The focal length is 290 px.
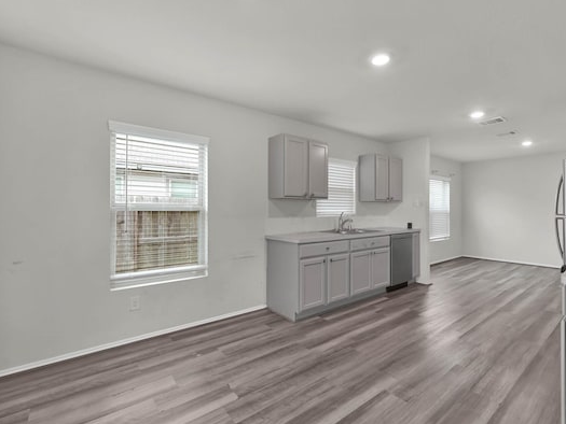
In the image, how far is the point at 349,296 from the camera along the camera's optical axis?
388cm

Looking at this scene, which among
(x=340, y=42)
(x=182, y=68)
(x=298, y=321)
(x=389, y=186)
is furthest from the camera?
(x=389, y=186)

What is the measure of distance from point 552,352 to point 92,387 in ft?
12.7

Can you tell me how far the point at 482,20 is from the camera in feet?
6.45

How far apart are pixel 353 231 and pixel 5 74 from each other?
4.18 metres

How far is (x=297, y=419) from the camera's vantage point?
70.2 inches

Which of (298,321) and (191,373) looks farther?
(298,321)

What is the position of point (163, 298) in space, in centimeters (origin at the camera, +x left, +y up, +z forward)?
(124, -90, 303)

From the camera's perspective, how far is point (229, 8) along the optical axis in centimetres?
192

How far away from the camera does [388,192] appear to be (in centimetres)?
504

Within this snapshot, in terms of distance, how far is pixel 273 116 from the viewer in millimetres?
3940

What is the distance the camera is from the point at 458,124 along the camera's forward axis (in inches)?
170

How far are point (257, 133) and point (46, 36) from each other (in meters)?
2.13

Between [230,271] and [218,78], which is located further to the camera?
[230,271]

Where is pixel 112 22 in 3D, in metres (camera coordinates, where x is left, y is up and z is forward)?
(1.18, 1.32, 2.07)

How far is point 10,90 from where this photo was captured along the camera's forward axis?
7.77 ft

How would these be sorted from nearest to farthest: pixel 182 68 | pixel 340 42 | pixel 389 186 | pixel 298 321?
pixel 340 42 < pixel 182 68 < pixel 298 321 < pixel 389 186

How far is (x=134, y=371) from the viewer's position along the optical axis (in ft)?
7.72

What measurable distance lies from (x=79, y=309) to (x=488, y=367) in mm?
3534

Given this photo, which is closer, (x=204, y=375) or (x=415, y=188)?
(x=204, y=375)

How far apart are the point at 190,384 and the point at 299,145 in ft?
9.30

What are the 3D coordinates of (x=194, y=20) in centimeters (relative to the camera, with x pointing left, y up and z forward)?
(61, 132, 205)

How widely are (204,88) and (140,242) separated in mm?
1743
